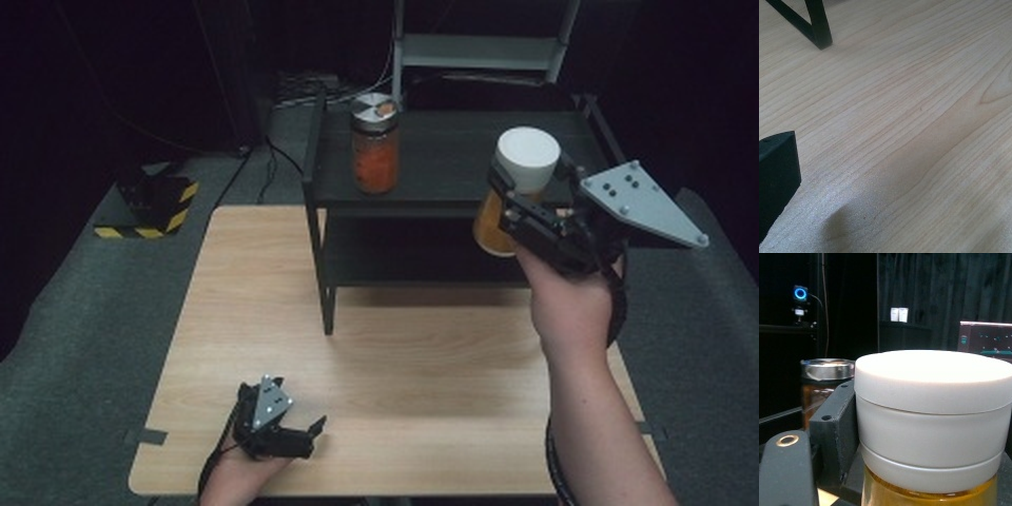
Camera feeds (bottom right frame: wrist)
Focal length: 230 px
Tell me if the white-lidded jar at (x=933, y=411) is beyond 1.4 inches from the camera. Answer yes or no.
yes
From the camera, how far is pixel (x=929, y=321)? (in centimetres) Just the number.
221.3
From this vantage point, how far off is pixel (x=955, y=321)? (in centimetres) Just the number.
208.6
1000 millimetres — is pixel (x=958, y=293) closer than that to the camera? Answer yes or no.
no
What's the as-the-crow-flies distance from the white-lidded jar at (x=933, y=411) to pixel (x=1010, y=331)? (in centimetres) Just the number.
192.2
